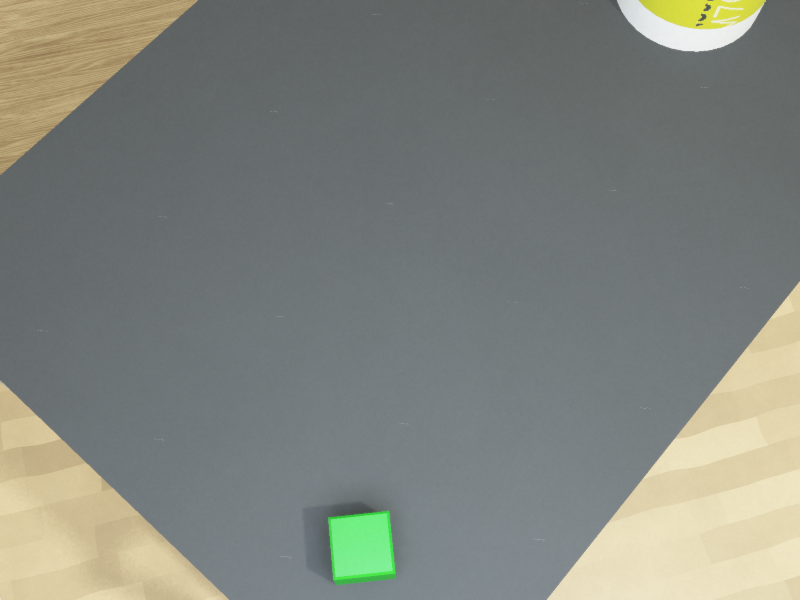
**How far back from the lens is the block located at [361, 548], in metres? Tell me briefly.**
Somewhere near 0.328 m.

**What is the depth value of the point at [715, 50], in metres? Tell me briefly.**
Estimated at 0.417 m.

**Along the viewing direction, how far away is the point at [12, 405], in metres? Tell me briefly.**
0.887 m, roughly.

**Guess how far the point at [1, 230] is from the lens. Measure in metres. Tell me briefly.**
0.388 m, roughly.

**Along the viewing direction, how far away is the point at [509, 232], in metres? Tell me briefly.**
0.389 m, roughly.

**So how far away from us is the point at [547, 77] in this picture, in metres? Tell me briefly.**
About 0.412 m from the camera.

